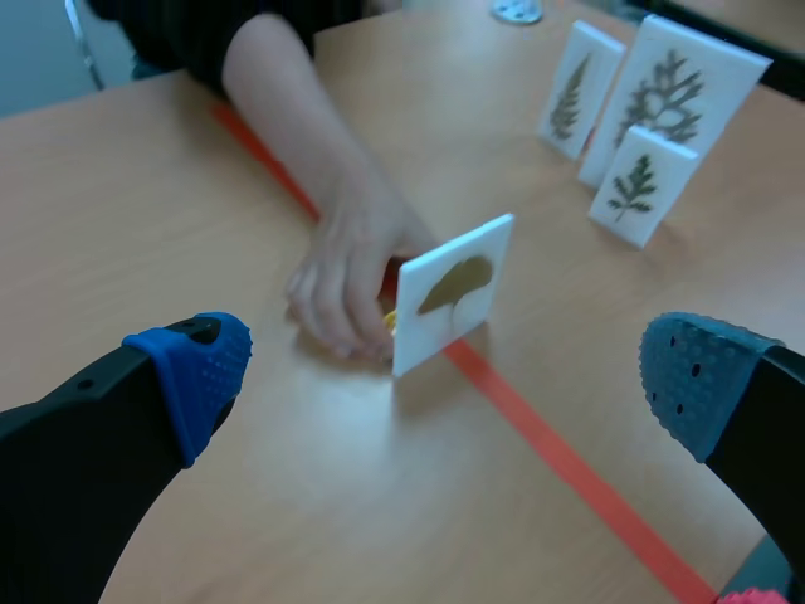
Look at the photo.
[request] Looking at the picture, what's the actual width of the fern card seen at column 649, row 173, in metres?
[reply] approx. 0.057 metres
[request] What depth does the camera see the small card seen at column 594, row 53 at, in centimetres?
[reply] approx. 44.2 centimetres
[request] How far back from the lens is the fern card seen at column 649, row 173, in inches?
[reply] approx. 15.4 inches
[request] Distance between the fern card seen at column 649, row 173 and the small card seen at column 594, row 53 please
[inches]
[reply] approx. 5.3 inches
